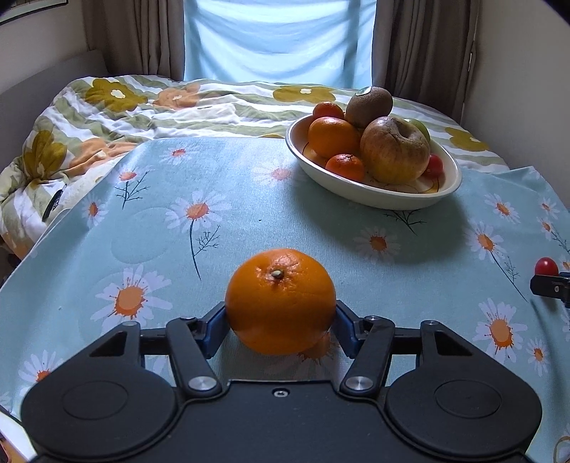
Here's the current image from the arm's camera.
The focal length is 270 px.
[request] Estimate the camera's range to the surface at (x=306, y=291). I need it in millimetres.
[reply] 116 mm
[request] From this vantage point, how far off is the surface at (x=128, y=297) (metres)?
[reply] 0.170 m
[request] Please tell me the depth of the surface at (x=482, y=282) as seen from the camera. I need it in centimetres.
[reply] 17.7 cm
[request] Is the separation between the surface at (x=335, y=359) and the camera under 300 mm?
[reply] yes
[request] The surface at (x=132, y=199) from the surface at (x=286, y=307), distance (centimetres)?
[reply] 22.0 cm
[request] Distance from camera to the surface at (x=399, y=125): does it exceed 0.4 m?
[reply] no
